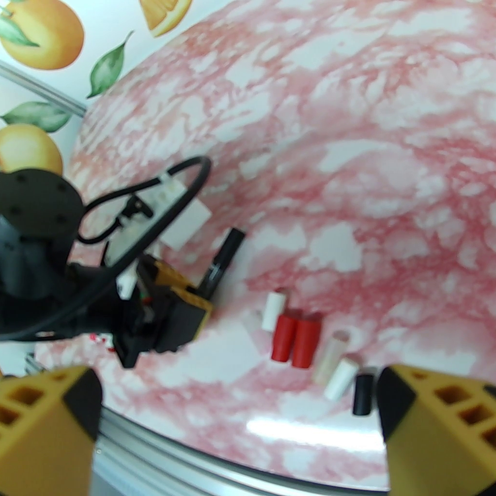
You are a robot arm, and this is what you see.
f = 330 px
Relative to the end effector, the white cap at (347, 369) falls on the right.
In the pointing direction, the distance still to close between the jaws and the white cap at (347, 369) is 8 centimetres.
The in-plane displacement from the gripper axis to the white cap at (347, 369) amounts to 7 centimetres to the right and 9 centimetres down.
